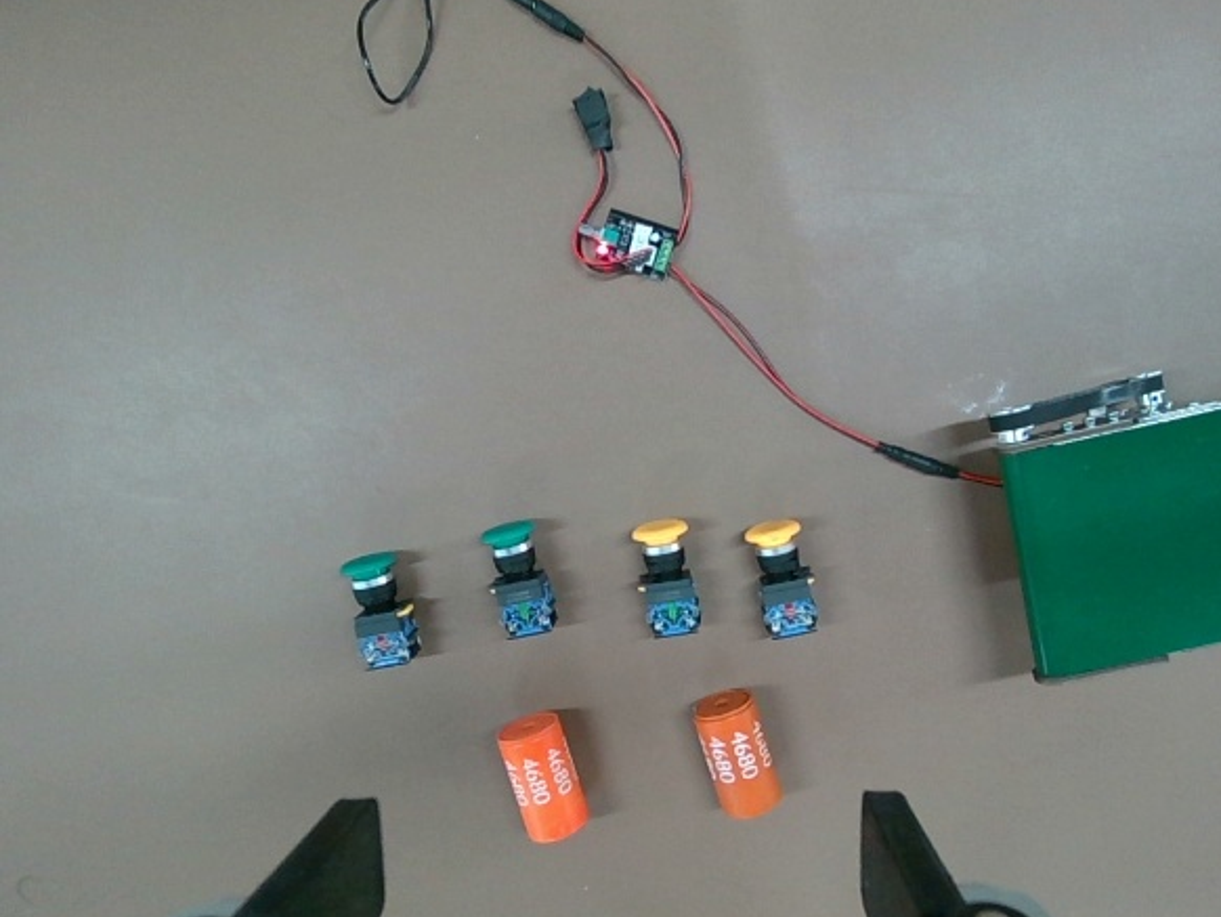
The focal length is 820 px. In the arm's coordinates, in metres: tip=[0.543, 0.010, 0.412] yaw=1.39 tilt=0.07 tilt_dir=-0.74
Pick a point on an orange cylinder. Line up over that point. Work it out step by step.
Orange cylinder: at (533, 748)
Spot straight below the gripper: (687, 503)
Offset right in the picture ≈ -0.109 m
Offset up in the picture ≈ -0.163 m
Picture right, in the arm's axes = (cos(yaw), sin(yaw)) = (cos(1.39), sin(1.39)) = (0.180, 0.984)
Picture up, in the arm's axes = (-sin(yaw), cos(yaw)) = (-0.984, 0.180)
Move = offset right × picture right + offset up × picture up = -0.109 × (0.180, 0.984) + (-0.163) × (-0.984, 0.180) = (0.141, -0.137) m
Goal = tip + move = (0.543, 0.010) + (0.141, -0.137) = (0.684, -0.127) m
Length of the move = √(0.141² + (-0.137)²) = 0.197 m
Lined up before the move (within 0.02 m)? 0.197 ≥ 0.02, so no
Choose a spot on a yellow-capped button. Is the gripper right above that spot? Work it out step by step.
Yellow-capped button: at (655, 534)
Spot straight below the gripper: (687, 503)
Offset right in the picture ≈ -0.020 m
Offset up in the picture ≈ -0.016 m
Picture right, in the arm's axes = (cos(yaw), sin(yaw)) = (cos(1.39), sin(1.39)) = (0.180, 0.984)
Picture up, in the arm's axes = (-sin(yaw), cos(yaw)) = (-0.984, 0.180)
Move = offset right × picture right + offset up × picture up = -0.020 × (0.180, 0.984) + (-0.016) × (-0.984, 0.180) = (0.012, -0.023) m
Goal = tip + move = (0.543, 0.010) + (0.012, -0.023) = (0.555, -0.013) m
Length of the move = √(0.012² + (-0.023)²) = 0.026 m
Lined up (within 0.02 m)? 0.026 ≥ 0.02, so no
